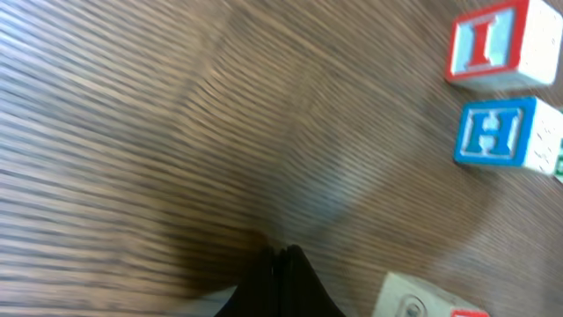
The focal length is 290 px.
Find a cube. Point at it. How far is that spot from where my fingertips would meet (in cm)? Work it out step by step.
Where the fingertips would meet: at (279, 260), depth ≈ 9.5 cm
Cube: at (511, 129), depth ≈ 12.3 cm
Ahead = object depth - fingertip depth = 12.3 - 9.5 = 2.8 cm
Right of the fingertips ≈ 10.1 cm
Down from the fingertips ≈ -4.7 cm
Total distance = √(ahead² + right² + down²) = √(2.8² + 10.1² + (-4.7)²) = 11.5 cm
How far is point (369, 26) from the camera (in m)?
0.11
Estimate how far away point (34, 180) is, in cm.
6.6
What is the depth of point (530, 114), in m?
0.12
